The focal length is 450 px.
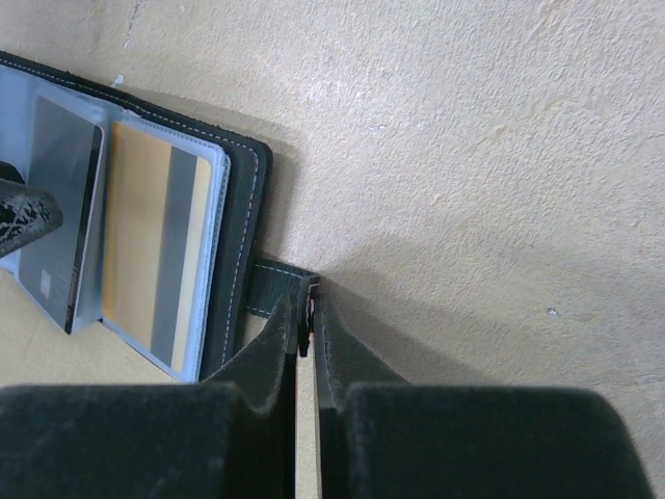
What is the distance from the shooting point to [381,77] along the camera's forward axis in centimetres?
13.2

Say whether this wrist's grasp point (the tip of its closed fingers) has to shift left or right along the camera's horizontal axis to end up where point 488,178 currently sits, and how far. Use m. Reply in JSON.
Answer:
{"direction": "right", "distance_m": 0.052}

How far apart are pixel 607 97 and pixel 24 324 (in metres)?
0.28

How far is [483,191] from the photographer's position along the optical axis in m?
0.13

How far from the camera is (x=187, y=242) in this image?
15.9cm

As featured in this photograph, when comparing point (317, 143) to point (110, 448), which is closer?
point (110, 448)

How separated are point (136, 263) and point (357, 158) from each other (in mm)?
97

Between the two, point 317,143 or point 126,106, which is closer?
point 317,143

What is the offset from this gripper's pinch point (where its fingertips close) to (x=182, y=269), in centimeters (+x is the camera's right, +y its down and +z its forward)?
(-4.6, -1.0, 1.4)

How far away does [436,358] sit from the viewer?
14.4 cm

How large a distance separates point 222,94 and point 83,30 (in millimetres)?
71

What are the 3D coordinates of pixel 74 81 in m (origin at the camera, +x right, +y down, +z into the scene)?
(-0.102, -0.066, 0.172)

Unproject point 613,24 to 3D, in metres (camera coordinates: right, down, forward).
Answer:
(0.065, -0.052, 0.108)

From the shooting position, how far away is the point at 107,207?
17.5 centimetres

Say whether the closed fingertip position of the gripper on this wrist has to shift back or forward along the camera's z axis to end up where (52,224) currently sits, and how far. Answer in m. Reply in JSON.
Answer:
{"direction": "forward", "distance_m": 0.019}

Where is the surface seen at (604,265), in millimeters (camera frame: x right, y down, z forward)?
(70, 4, 120)

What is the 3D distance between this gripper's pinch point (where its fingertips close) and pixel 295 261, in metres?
0.02

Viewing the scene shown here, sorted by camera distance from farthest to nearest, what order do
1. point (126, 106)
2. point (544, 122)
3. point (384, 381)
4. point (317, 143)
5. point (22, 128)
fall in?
point (22, 128), point (126, 106), point (317, 143), point (544, 122), point (384, 381)

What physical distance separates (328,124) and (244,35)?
0.04 metres

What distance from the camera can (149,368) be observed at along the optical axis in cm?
20.1

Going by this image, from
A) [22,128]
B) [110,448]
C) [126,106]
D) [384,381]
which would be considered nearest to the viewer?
[110,448]

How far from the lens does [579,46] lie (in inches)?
4.39

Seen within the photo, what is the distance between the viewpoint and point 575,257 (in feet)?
0.40

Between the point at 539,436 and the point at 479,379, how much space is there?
0.11 metres

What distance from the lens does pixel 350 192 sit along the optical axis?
14.3 cm

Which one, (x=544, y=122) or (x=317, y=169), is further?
(x=317, y=169)

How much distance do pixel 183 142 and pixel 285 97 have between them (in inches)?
1.50
